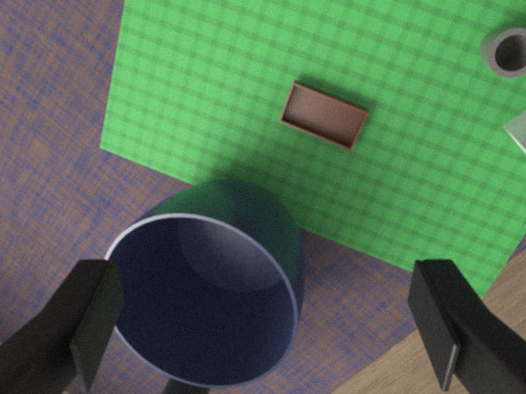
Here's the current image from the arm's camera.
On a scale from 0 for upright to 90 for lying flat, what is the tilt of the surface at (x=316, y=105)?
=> 90 deg
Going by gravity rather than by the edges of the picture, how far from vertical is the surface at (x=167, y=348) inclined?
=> 2 deg
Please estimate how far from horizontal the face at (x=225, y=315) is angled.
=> 77 deg
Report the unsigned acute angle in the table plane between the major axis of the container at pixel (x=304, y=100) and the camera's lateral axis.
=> 19 deg
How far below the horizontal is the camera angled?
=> 64 deg
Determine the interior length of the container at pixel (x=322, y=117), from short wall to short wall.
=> 6 cm
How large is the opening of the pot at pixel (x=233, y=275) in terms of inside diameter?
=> 15 cm
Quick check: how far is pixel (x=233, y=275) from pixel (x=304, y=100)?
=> 19 cm
